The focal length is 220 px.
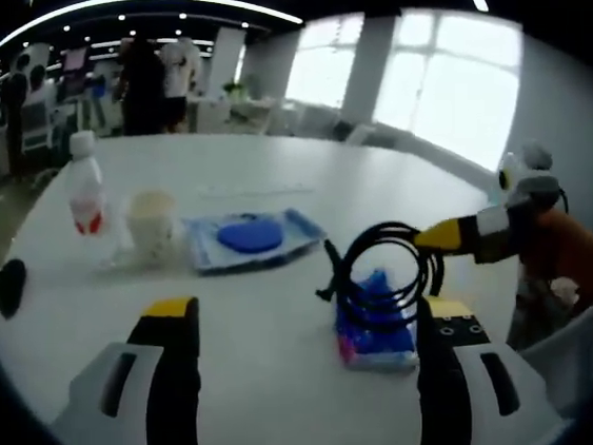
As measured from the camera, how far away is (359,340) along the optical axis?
0.719ft

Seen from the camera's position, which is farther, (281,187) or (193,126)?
(193,126)

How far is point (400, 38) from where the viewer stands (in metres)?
1.890

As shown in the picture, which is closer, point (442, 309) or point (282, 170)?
point (442, 309)

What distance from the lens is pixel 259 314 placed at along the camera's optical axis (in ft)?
0.785

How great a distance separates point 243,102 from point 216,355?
10.767ft

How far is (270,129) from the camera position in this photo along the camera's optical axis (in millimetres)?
2882

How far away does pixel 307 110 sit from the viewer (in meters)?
2.221

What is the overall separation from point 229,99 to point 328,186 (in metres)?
2.881

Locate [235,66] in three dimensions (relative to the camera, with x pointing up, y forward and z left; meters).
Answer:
(3.771, 4.386, 1.563)

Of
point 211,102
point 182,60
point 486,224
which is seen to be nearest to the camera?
point 486,224

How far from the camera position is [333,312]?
0.856 feet

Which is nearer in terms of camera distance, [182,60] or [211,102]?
[182,60]

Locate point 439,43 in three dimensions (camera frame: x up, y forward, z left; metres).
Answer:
(2.007, 1.525, -1.629)

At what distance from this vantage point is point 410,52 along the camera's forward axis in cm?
187.3

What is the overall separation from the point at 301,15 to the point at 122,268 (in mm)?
5028

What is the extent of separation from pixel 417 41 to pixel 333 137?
1719mm

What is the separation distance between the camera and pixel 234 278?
276mm

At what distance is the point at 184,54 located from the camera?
1639 mm

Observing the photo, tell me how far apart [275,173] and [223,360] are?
52.1 centimetres

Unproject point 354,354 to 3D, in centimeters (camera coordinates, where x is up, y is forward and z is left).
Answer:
(-14.0, 19.9, -5.8)

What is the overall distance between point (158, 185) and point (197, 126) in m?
2.651

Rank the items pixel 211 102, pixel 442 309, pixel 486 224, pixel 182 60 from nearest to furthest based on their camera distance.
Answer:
pixel 442 309 → pixel 486 224 → pixel 182 60 → pixel 211 102
